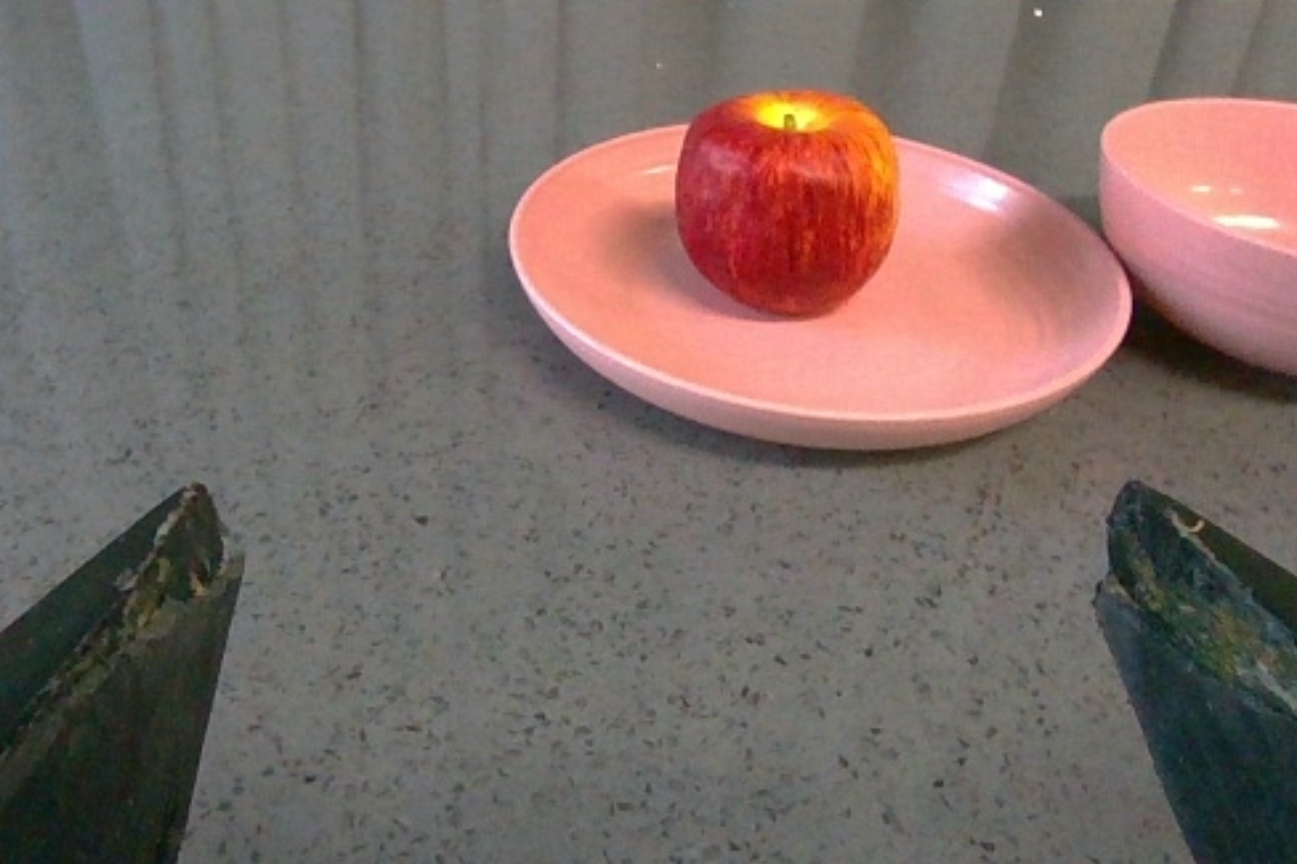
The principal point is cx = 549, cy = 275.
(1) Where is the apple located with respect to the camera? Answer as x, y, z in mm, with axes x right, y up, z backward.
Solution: (68, 30, -310)
